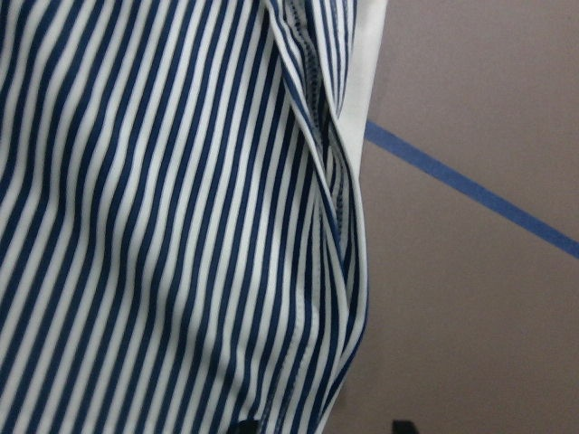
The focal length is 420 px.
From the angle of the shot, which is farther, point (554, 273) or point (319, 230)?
point (554, 273)

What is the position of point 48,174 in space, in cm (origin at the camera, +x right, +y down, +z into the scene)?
(-7.9, -1.4, 13.6)

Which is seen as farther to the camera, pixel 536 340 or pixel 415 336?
pixel 536 340

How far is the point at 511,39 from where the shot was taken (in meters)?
0.26

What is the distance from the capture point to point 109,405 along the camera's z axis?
136 millimetres

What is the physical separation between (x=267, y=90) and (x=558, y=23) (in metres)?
0.24

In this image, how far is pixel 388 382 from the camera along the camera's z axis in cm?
18.8

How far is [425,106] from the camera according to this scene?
221 mm

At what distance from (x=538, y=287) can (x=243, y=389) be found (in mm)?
181

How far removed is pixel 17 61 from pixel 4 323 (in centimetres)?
8.4

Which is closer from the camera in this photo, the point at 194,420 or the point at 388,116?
the point at 194,420

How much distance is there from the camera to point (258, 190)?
16.6 cm

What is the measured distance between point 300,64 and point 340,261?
0.281 feet

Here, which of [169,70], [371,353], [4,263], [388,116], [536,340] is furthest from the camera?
[536,340]

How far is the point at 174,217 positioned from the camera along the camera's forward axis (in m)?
0.15

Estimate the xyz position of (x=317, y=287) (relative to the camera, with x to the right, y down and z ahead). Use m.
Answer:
(0.011, 0.029, 0.170)

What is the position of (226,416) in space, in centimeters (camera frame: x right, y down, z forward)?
(-2.3, 7.2, 15.1)

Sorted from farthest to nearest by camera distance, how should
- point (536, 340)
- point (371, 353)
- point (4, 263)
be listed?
point (536, 340), point (371, 353), point (4, 263)

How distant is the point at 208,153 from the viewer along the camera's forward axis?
0.16 m

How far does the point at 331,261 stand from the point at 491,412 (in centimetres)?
12.3

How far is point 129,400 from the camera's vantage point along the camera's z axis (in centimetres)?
13.8

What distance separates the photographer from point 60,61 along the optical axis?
140 millimetres

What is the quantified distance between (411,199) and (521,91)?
0.386 feet
